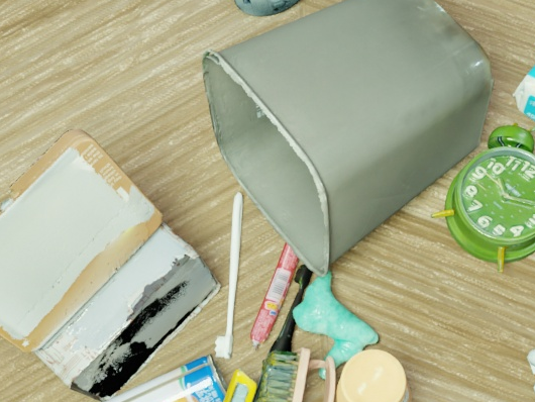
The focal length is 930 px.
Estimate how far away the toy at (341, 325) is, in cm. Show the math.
Edges: (309, 283), (361, 351)
Actual size across the line of sight ≈ 8.7 cm
Size in the image = √((361 - 309)² + (351 - 283)²) = 86 px
Depth = focal length × actual size / size in the image = 930 × 8.7 / 86 = 94.1 cm
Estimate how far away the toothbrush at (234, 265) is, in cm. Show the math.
Edges: (240, 192), (222, 359)
Actual size across the line of sight ≈ 17.6 cm
Size in the image = √((240 - 222)² + (359 - 192)²) = 168 px
Depth = focal length × actual size / size in the image = 930 × 17.6 / 168 = 97.4 cm
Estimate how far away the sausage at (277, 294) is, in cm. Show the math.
Edges: (293, 250), (255, 347)
Actual size across the line of sight ≈ 10.8 cm
Size in the image = √((293 - 255)² + (347 - 250)²) = 104 px
Depth = focal length × actual size / size in the image = 930 × 10.8 / 104 = 96.6 cm
